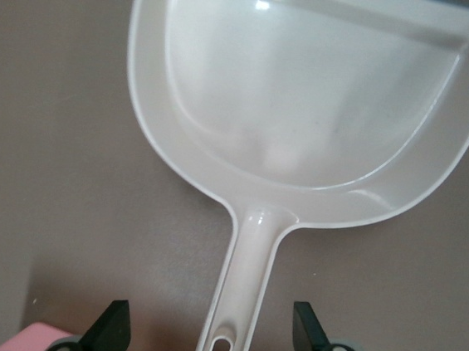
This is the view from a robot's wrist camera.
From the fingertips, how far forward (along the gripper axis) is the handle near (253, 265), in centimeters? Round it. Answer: 4 centimeters forward.
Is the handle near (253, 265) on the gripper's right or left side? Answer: Right, that's it.
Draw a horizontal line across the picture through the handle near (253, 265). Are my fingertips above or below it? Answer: The fingertips appear below the handle near (253, 265) in the picture.
